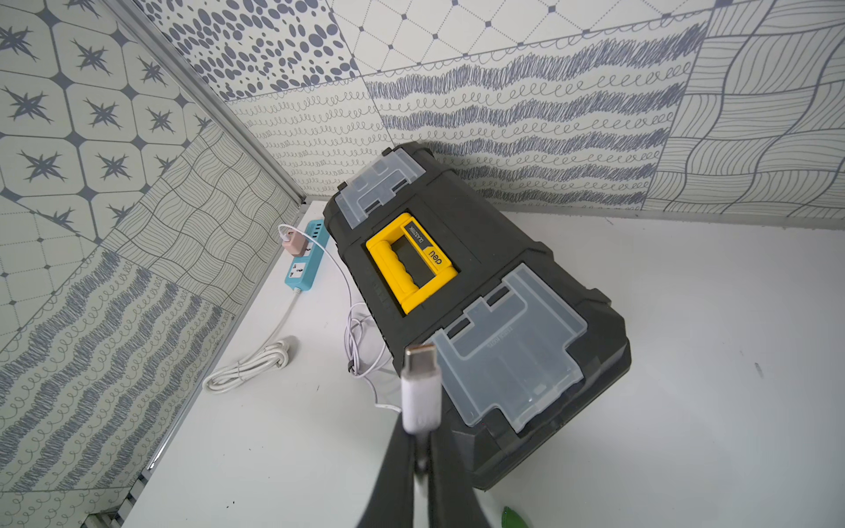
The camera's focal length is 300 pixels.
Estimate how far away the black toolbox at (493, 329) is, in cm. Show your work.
Real span ~ 39.3 cm
Edges: (368, 166), (565, 423)
Span in pixels = sqrt((565 - 368)**2 + (423 - 166)**2) = 324 px
Depth = focal length * real span / span in pixels = 300 * 39.3 / 324 = 36.4 cm
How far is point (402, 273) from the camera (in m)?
0.35
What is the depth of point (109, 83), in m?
0.51
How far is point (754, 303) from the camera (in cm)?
36.3
